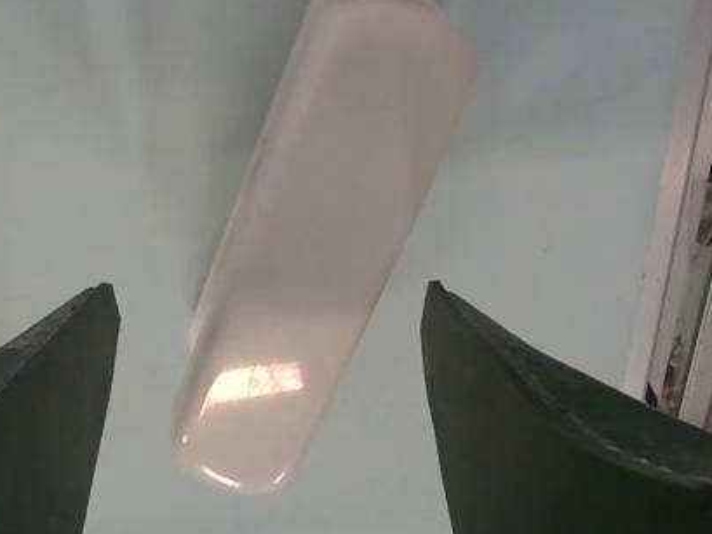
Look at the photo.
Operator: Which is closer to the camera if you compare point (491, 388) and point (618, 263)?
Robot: Point (491, 388)
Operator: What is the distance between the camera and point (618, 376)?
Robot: 21.6 centimeters
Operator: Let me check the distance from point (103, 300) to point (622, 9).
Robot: 11.8 centimeters
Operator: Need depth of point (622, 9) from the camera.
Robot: 15.6 centimeters
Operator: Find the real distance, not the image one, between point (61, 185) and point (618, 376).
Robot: 15.5 centimeters
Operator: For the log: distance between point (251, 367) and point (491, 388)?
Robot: 5.6 centimeters
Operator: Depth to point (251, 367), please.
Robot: 14.5 centimeters
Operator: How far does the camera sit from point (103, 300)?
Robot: 13.5 centimeters
